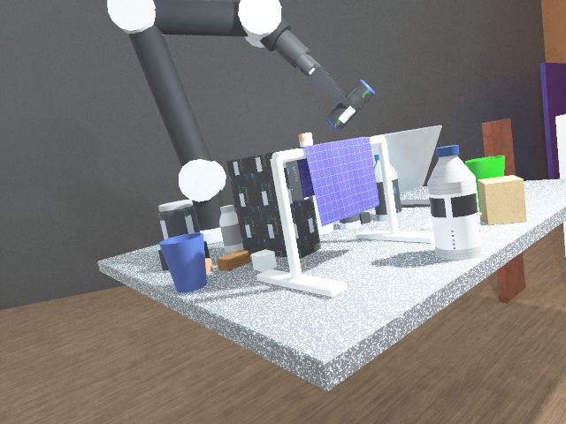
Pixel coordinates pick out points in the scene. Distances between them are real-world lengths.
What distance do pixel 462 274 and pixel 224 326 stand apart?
1.033 feet

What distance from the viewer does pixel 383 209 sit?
88.9cm

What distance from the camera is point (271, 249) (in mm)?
747

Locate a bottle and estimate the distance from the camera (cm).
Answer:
[230,230], 84.4 cm

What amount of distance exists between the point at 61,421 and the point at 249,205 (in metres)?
1.395

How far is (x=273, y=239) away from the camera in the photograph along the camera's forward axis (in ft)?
2.421

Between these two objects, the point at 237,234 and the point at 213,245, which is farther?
the point at 213,245

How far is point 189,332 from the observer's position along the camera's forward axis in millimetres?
2151

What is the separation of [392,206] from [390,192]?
0.026 metres

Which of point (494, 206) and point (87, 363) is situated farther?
point (87, 363)

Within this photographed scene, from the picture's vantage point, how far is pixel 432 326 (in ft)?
5.721

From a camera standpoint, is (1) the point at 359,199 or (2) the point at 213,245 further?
(2) the point at 213,245

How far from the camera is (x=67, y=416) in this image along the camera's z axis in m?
1.544

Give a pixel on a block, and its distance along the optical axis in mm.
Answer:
(263,261), 653 mm

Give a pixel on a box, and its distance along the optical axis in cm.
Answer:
(502, 200), 68.1 cm

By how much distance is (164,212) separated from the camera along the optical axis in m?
0.863

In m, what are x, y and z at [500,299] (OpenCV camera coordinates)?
(1.057, 0.422, 1.850)

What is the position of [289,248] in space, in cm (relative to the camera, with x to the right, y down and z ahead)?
(0.9, 5.2, 54.2)

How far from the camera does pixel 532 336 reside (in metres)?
1.523

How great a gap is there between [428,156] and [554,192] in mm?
441
